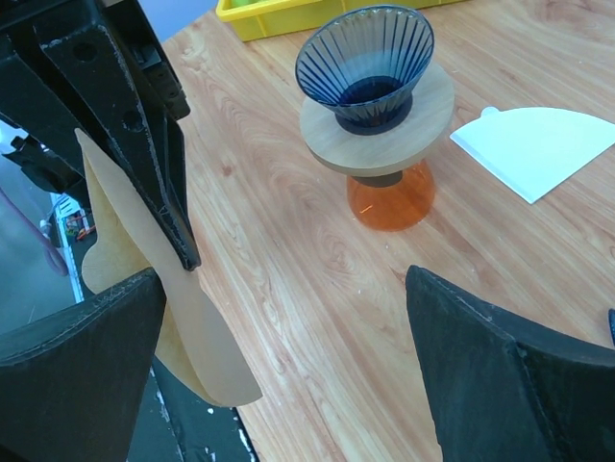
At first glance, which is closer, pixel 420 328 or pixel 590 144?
pixel 420 328

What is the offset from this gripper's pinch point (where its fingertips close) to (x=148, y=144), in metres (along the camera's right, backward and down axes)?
(-0.053, -0.021, -0.053)

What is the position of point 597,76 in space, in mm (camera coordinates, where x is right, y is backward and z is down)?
(301, -441, -161)

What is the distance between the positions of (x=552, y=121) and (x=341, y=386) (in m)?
0.338

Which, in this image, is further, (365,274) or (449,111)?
(365,274)

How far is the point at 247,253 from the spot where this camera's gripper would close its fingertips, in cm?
32.0

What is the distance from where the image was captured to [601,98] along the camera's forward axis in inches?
16.90

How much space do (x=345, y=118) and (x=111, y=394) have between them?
0.265 meters

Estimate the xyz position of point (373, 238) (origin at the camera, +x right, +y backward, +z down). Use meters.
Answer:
(0.067, -0.429, 0.007)

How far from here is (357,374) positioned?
0.374 metres

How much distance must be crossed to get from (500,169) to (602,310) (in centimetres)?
15.5

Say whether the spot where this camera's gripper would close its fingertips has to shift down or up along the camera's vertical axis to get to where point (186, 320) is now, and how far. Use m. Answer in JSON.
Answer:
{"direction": "down", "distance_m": 0.020}

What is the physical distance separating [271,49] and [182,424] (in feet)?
1.681

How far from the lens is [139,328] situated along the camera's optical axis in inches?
4.82

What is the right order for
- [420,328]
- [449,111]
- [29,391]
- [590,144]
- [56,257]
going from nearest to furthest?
[29,391] < [420,328] < [449,111] < [590,144] < [56,257]

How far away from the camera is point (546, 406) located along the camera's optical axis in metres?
0.071

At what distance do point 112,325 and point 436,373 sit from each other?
3.58 inches

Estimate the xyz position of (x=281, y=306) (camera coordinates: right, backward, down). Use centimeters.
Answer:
(-2.8, -42.4, 7.7)

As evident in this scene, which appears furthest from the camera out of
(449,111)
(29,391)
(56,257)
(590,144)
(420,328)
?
(56,257)

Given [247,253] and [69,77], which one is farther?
[247,253]

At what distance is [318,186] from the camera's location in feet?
1.568

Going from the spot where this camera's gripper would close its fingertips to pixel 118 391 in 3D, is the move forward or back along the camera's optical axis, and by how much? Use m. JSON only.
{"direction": "back", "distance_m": 0.041}

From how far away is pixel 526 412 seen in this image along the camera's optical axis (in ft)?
0.252

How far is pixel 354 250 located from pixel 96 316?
34.8 centimetres

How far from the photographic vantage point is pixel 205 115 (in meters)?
0.587

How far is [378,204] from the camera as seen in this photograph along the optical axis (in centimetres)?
40.3

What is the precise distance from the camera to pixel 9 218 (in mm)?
612
